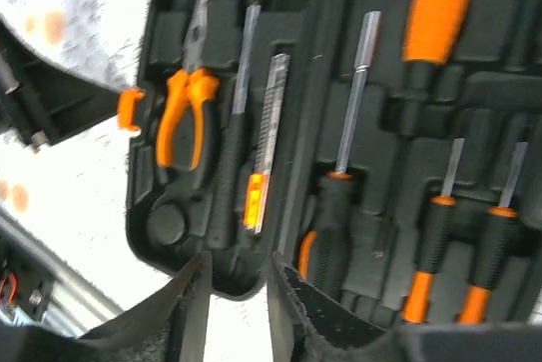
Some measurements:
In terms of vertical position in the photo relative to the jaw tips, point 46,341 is further down.
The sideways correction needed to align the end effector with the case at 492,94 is 14.2 centimetres right.
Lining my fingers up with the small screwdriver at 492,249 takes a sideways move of 13.9 centimetres right.
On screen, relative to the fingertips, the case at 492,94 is higher.
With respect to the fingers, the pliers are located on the left.
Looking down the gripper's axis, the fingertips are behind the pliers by 18.6 centimetres.
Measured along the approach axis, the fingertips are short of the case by 10.9 centimetres.
